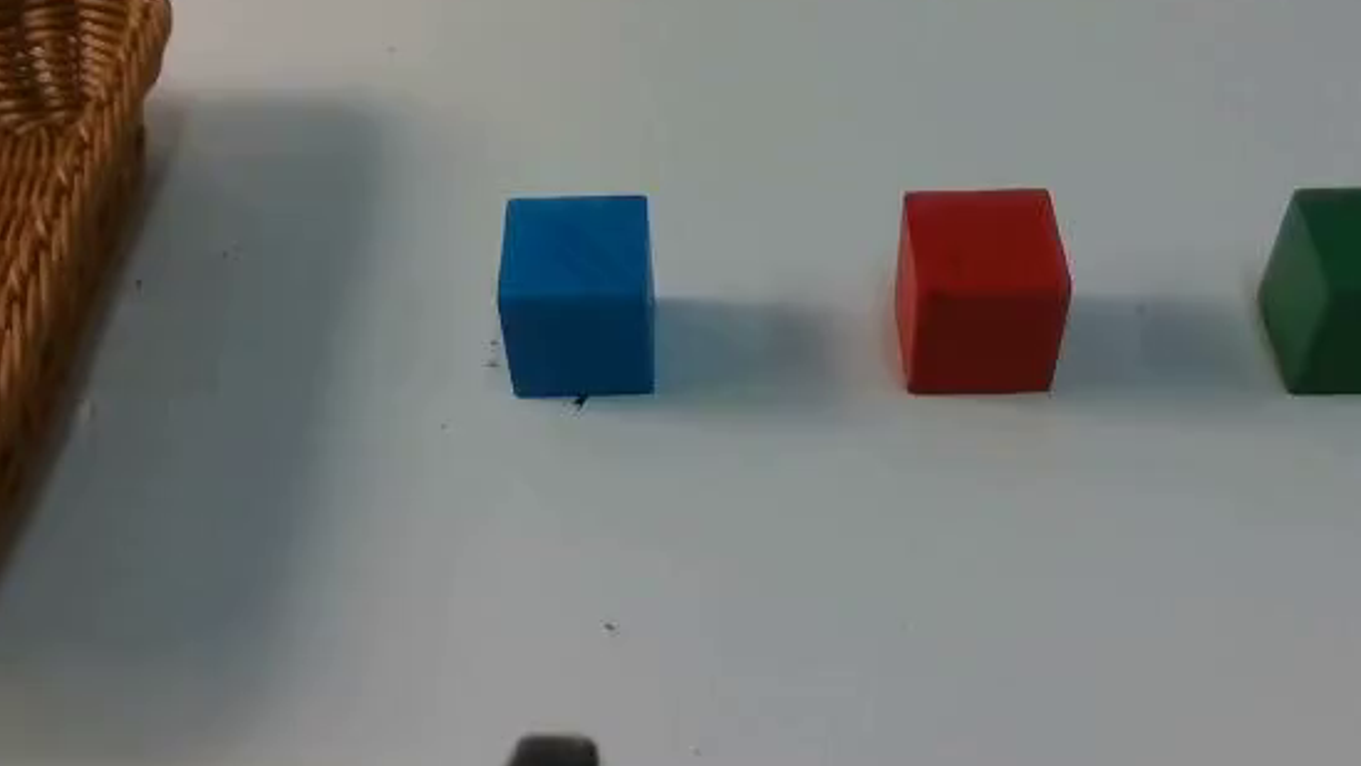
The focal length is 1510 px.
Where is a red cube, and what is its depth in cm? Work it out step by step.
Pixel: (982, 288)
Opposite edges: (982, 192), (982, 392)
Size in the image = 392 - 192 = 200 px
Real size ≈ 6.7 cm
Distance from the camera = focal length × real size / size in the image = 1510 × 6.7 / 200 = 50.6 cm
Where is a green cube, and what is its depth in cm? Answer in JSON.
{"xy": [1359, 288], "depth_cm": 47.0}
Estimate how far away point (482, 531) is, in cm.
48.5
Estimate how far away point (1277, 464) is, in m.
0.488
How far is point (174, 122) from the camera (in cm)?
63.4
